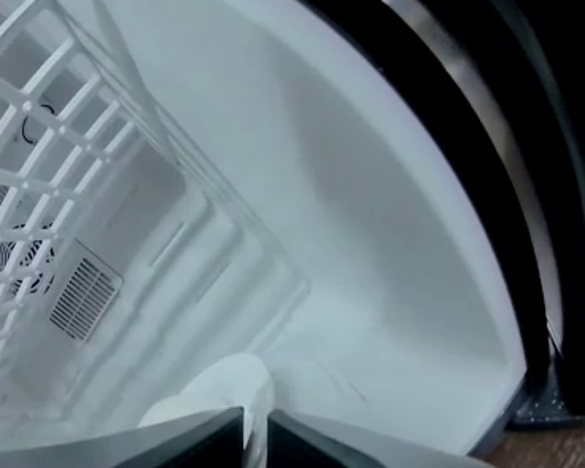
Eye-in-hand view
Question: Verify: pixel (263,261) has smaller depth from the camera than pixel (40,268).
Answer: no

Question: please estimate depth for pixel (88,341)
[inches] Roughly is fine.
Answer: 7 in

Question: Which is further off, pixel (81,276) or pixel (123,101)?
Answer: pixel (81,276)

Question: what is distance of pixel (142,378) to the camera
[inches] Roughly is fine.
Answer: 8 in

Question: Depth estimate for pixel (118,336), please. [inches] Roughly is fine.
Answer: 8 in

